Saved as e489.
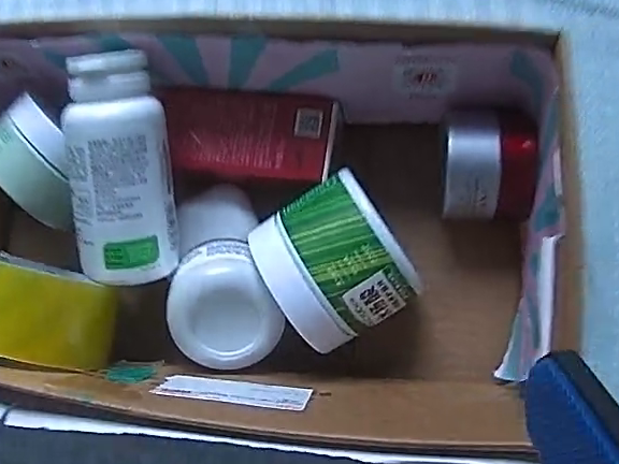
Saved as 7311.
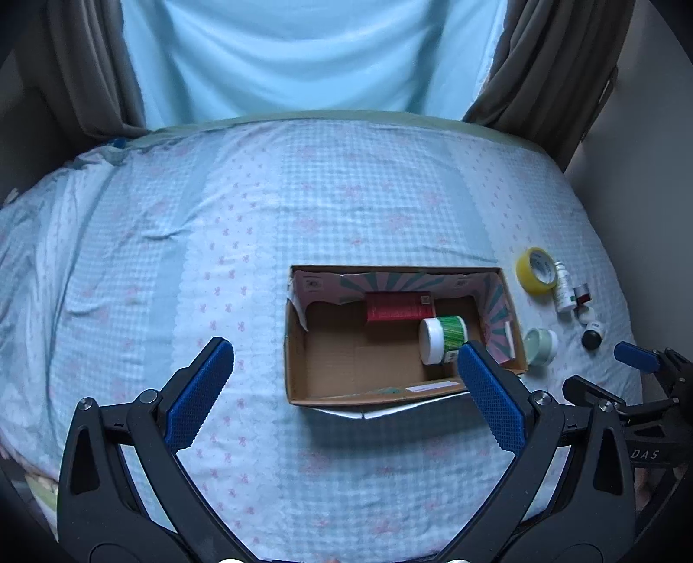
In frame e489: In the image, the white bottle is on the left.
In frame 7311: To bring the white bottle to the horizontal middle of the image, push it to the left.
